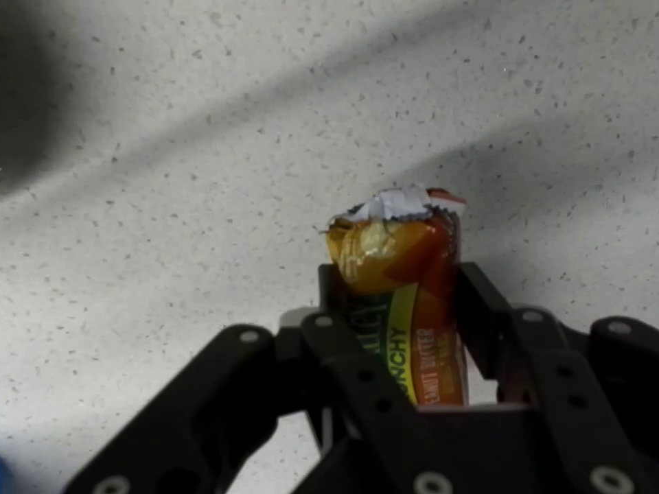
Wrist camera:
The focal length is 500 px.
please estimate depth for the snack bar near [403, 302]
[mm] 157
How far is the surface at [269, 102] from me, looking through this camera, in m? 0.205
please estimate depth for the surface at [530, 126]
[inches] 8.8
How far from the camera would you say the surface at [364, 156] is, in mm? 221
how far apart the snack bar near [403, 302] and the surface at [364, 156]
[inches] 3.4
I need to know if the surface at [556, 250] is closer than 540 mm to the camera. Yes
